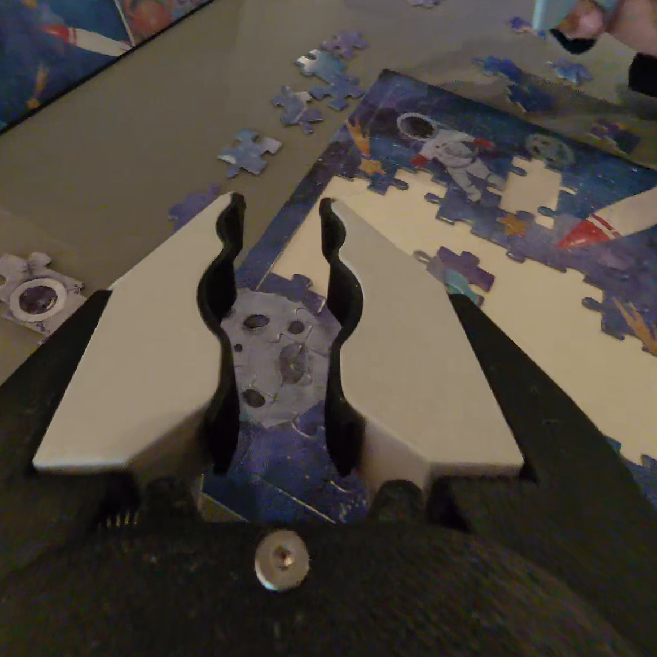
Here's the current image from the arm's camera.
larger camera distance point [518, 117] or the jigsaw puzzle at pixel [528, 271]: point [518, 117]
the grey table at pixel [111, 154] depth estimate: 23.3 cm
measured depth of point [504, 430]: 7.5 cm
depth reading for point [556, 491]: 6.9 cm
